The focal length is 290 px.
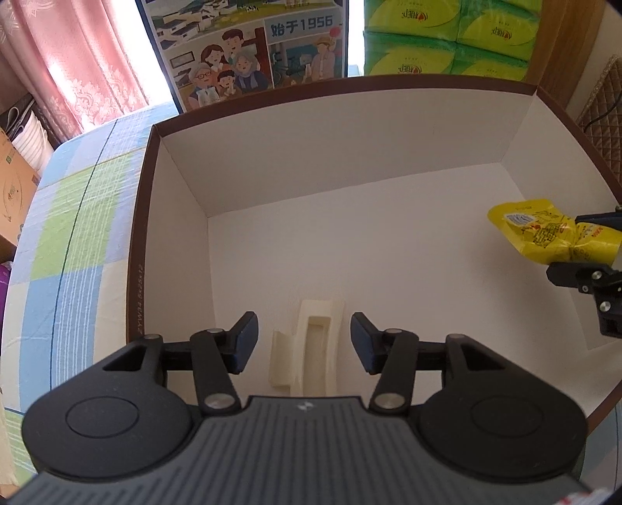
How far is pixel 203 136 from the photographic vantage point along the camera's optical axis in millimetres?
175

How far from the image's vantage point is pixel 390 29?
280 mm

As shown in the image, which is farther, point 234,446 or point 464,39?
point 464,39

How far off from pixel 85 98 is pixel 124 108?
0.690 ft

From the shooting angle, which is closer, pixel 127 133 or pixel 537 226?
pixel 537 226

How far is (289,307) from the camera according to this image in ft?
0.711

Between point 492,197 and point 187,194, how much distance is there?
0.954 feet

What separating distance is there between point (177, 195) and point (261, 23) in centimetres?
20.1

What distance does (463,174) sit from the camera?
0.879ft

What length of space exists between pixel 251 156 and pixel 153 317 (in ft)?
0.439

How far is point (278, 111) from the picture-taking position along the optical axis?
0.573 feet

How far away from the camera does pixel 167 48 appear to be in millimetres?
207

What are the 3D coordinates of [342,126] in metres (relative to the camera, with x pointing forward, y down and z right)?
(0.198, -0.088, 0.027)

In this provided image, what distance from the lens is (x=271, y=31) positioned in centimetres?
24.1

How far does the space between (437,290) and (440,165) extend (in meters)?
0.130

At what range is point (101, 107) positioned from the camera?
0.966m

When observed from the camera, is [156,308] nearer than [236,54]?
Yes

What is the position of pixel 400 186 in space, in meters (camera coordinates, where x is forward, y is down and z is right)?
(0.262, -0.058, 0.090)

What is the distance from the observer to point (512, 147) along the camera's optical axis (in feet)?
0.814

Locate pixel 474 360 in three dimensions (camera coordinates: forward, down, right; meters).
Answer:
(0.079, 0.038, 0.056)

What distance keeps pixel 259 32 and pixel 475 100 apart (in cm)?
22.0

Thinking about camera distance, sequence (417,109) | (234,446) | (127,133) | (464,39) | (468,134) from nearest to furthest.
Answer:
(234,446) < (417,109) < (468,134) < (464,39) < (127,133)

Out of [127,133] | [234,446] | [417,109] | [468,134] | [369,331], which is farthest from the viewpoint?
[127,133]
